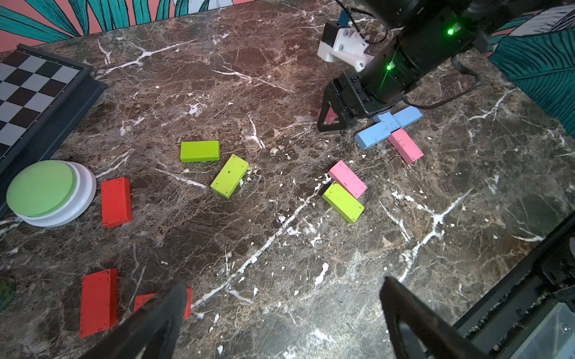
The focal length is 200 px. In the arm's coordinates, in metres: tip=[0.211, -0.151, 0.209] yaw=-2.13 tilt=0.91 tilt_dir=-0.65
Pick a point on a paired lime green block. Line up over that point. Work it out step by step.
Paired lime green block: at (198, 151)
Spot straight below the gripper: (264, 279)
Gap right in the image ~ -0.112 m
Gap up in the image ~ 0.171 m
Image right, in the arm's axes = (cos(yaw), sin(yaw)) = (cos(-2.13), sin(-2.13)) = (-0.531, -0.848)
Image up, in the arm's axes = (-sin(yaw), cos(yaw)) = (0.848, -0.531)
Move = gap right * image right + gap up * image up = -0.112 * (-0.531, -0.848) + 0.171 * (0.848, -0.531) = (0.204, 0.004) m
Goal = tip + move = (0.211, -0.151) + (0.204, 0.004) = (0.415, -0.147) m
Length of the move = sqrt(0.204**2 + 0.004**2) = 0.204 m
Already lined up (within 0.02 m)? 0.204 >= 0.02, so no
